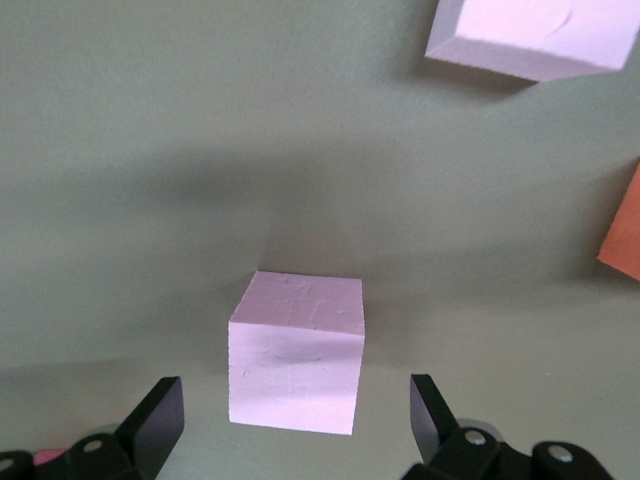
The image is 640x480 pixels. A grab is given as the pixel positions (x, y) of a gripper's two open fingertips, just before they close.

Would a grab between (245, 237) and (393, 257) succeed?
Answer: No

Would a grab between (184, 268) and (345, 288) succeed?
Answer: No

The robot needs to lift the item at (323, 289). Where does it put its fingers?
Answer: [[223, 337], [377, 351]]

